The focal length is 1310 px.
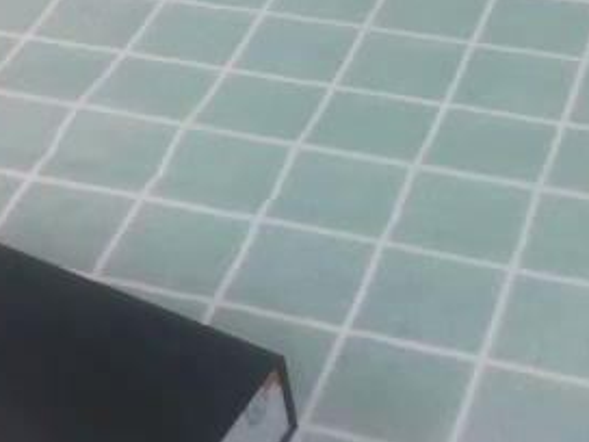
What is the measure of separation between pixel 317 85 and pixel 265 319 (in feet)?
0.44

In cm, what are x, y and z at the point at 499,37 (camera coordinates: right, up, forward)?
(9.0, 8.1, 57.4)

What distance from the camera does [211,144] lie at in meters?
0.55

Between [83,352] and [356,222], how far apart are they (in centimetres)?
13.2

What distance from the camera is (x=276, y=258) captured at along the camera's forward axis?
1.625 ft

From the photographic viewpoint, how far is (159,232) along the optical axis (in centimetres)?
51.5

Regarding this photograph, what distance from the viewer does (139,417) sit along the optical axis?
1.287 feet

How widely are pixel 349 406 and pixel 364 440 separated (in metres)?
0.01

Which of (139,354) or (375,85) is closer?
(139,354)

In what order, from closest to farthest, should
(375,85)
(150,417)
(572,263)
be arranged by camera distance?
(150,417) < (572,263) < (375,85)

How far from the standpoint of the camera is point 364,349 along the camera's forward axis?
0.46 m

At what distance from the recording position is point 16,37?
0.62 meters

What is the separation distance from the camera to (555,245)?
479 mm

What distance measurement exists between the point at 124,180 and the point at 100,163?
16 millimetres

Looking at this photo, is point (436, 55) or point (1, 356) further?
point (436, 55)

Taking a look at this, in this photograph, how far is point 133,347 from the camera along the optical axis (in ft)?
1.34

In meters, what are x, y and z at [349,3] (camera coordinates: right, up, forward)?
(0.025, 0.102, 0.609)

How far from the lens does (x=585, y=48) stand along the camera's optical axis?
560 millimetres

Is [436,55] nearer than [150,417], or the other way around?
[150,417]

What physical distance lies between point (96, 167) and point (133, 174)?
0.02 metres

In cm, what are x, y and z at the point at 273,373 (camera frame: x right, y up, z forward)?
(-0.6, -4.6, 40.1)

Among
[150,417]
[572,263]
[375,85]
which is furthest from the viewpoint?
[375,85]

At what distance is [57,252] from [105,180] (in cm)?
4.1
